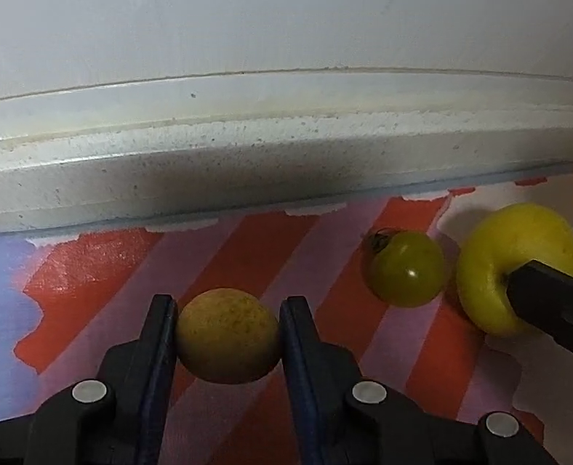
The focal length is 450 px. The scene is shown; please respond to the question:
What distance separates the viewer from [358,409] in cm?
7.8

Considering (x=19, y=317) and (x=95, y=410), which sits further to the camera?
(x=19, y=317)

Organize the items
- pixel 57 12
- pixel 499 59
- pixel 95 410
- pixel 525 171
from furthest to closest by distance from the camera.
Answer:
pixel 525 171
pixel 499 59
pixel 57 12
pixel 95 410

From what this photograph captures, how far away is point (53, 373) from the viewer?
0.128 meters

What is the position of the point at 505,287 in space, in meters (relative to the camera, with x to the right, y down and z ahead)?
(0.076, 0.020, 0.141)

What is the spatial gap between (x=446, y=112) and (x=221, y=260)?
0.109 m

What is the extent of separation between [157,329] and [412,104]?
0.131 meters

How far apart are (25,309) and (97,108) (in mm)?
76

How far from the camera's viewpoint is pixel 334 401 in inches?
3.22

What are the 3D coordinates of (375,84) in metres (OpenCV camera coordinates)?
(0.035, -0.055, 0.161)

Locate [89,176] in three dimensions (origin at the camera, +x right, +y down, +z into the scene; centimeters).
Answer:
(-6.7, -1.9, 14.1)

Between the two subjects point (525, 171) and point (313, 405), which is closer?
point (313, 405)

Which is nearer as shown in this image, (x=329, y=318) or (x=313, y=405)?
(x=313, y=405)

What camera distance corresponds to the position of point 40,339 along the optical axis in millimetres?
134

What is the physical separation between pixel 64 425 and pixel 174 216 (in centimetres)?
10.6

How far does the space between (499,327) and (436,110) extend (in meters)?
0.090

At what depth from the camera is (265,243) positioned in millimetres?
166

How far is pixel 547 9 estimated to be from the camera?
0.150m

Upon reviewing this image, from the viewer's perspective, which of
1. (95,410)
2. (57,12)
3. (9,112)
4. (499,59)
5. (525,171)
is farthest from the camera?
(525,171)

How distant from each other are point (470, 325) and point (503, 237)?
40 millimetres

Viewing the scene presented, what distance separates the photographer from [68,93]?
130mm

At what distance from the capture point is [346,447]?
7.4 centimetres

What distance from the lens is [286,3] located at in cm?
12.7
